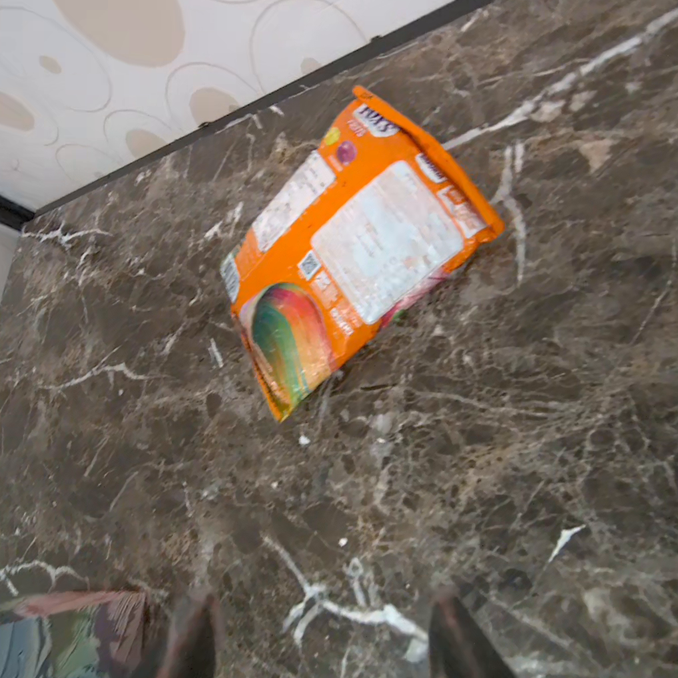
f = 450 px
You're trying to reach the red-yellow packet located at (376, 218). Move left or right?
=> right
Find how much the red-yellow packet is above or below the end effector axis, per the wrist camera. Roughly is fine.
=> up: 47 millimeters
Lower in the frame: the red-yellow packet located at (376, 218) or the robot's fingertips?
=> the robot's fingertips
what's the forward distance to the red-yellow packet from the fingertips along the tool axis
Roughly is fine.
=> 172 millimeters
